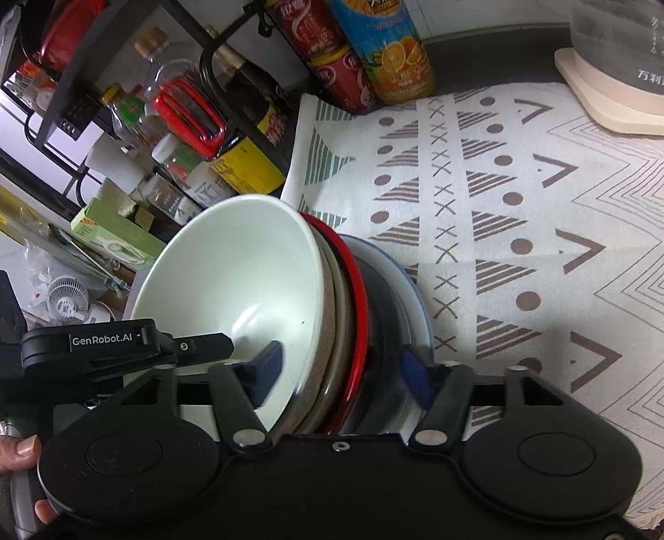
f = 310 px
whats closer to the camera the surface at <433, 109> or the surface at <430, 258>
=> The surface at <430, 258>
Tell me: the surface at <386, 222> or the surface at <343, 146>, which is nearer the camera?
=> The surface at <386, 222>
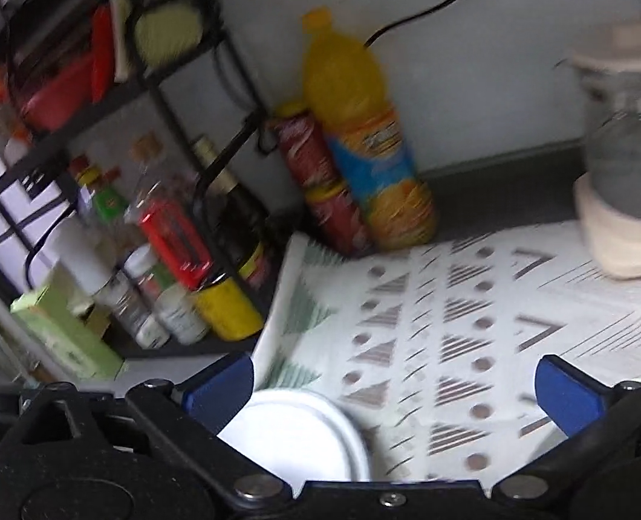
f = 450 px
whats closer to the camera the surface at <346, 379> or the surface at <148, 83>
=> The surface at <148, 83>
Tell me: the surface at <106, 383> or the surface at <474, 364>, which is nearer the camera?
=> The surface at <474, 364>
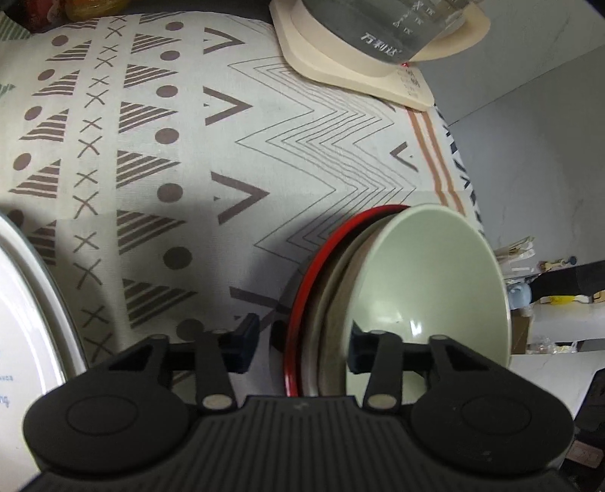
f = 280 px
Tell me: the surface at <488, 215> or the surface at <169, 234>, which is nearer the camera?
=> The surface at <169, 234>
